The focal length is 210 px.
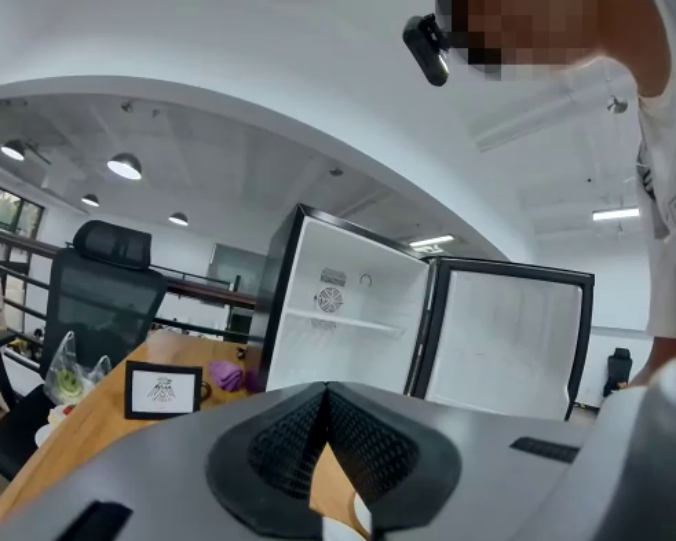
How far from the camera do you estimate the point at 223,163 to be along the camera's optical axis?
2.93 metres

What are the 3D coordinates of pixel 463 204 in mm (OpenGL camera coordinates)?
(1335, 712, -2010)

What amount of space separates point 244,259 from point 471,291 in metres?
5.45

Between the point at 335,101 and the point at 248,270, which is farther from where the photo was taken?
the point at 248,270

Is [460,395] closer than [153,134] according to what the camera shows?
Yes

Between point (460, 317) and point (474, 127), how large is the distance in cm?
302.6

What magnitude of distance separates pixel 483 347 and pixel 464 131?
9.615ft

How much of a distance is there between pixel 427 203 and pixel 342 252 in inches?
65.05

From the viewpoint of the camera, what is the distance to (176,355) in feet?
1.83

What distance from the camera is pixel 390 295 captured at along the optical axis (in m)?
0.66

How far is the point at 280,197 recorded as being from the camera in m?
3.84

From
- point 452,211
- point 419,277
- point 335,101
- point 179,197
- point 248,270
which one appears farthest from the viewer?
point 248,270

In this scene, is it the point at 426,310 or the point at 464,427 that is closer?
the point at 464,427

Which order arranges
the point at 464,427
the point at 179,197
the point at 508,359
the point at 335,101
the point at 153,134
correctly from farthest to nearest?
the point at 179,197 > the point at 153,134 > the point at 335,101 > the point at 508,359 > the point at 464,427

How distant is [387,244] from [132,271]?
3.150ft

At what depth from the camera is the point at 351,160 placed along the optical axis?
152.2cm

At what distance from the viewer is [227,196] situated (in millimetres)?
3953

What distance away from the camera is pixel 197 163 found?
9.602 feet

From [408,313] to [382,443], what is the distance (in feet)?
1.80

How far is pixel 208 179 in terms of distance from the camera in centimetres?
338.8

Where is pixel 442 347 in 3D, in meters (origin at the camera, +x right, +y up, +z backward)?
(0.263, -0.190, -0.473)

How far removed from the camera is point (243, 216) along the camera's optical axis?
4660mm

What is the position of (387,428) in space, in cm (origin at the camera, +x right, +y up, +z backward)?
(1.9, -5.7, -6.3)
